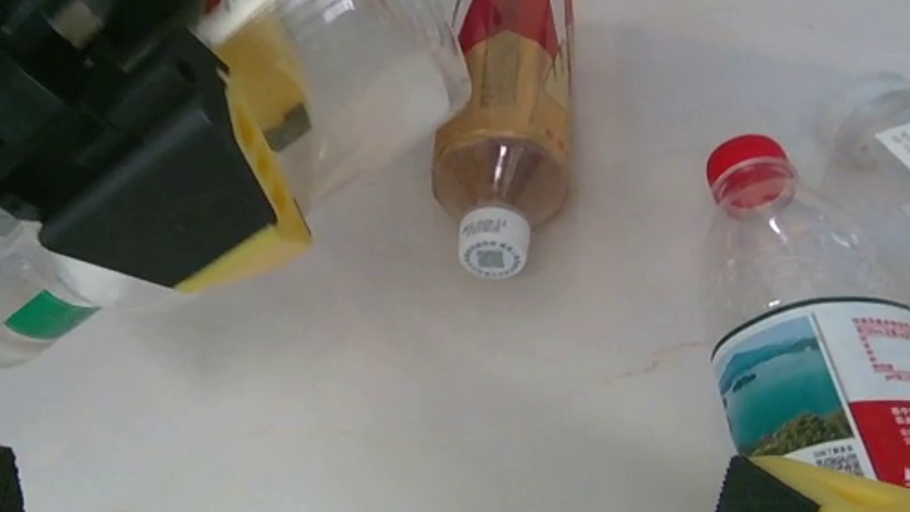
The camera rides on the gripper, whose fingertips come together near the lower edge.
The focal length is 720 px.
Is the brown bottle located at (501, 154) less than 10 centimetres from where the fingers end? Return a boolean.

false

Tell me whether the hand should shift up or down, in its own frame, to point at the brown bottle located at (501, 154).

down

